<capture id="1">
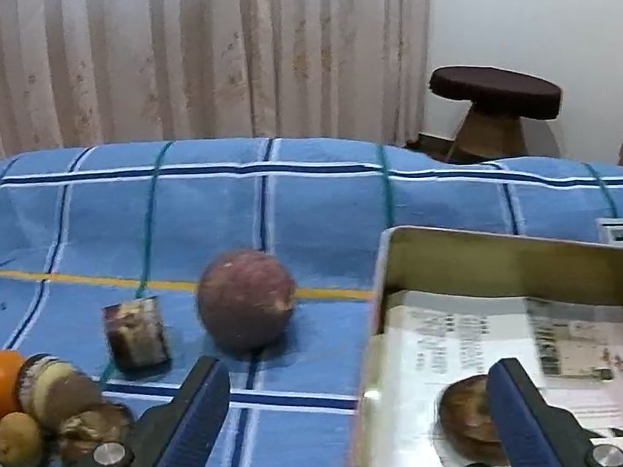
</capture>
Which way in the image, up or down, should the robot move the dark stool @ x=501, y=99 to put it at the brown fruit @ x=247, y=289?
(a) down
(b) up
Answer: (a)
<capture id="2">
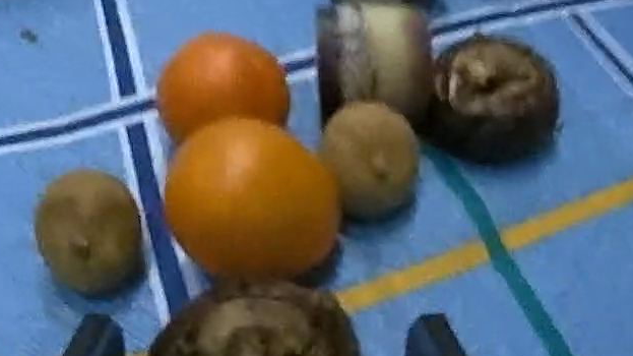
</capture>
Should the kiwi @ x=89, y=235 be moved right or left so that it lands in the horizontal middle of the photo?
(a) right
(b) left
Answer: (a)
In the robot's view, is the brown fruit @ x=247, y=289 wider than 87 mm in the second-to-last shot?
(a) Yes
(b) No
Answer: (b)
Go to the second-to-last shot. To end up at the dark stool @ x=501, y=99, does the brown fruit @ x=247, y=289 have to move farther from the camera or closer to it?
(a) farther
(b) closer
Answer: (a)
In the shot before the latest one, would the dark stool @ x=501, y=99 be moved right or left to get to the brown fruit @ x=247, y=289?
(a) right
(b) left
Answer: (b)
